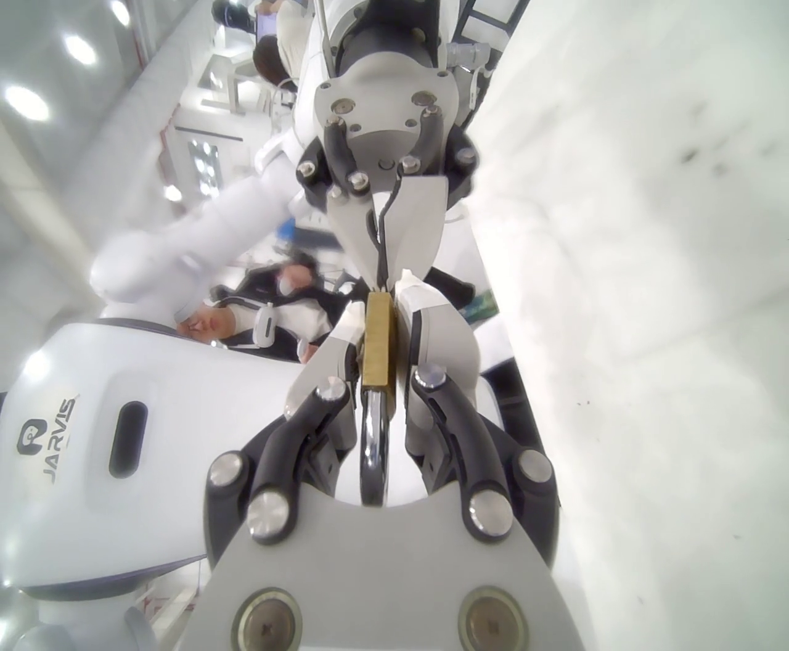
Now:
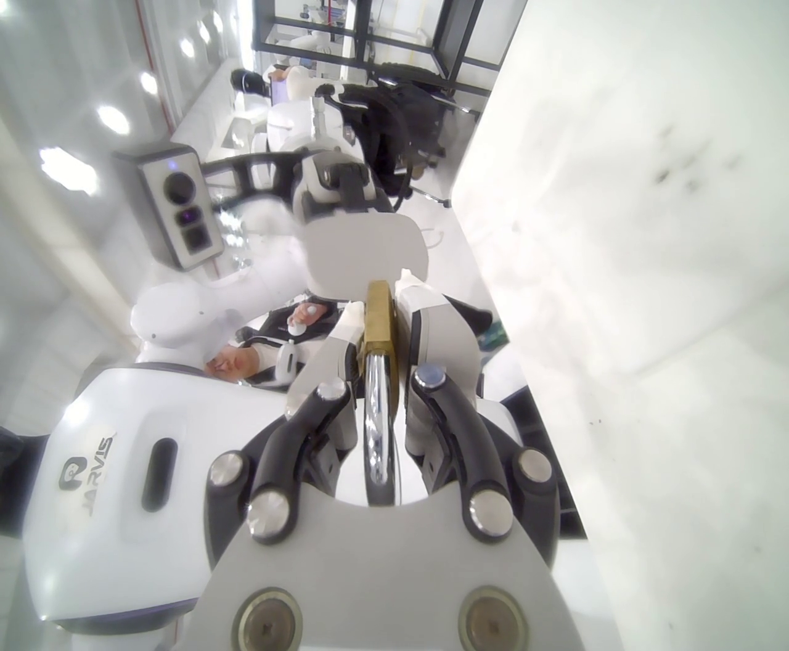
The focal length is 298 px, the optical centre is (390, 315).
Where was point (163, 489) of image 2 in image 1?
[131, 453]
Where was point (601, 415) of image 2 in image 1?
[591, 396]
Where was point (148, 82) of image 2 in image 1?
[120, 11]
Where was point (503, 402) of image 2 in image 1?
[485, 373]
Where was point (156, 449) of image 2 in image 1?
[124, 413]
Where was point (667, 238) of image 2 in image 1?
[685, 222]
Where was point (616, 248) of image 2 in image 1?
[627, 229]
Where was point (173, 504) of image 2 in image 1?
[144, 470]
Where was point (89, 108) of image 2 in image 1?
[54, 36]
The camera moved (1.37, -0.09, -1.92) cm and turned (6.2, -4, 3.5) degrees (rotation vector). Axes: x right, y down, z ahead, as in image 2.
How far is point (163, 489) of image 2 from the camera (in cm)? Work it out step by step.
Match in image 1: (131, 453)
Lens distortion: too large to triangulate
Depth ≈ 28.3 cm
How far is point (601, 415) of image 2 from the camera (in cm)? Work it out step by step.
Match in image 1: (591, 396)
Lens distortion: too large to triangulate
Depth ≈ 25.6 cm
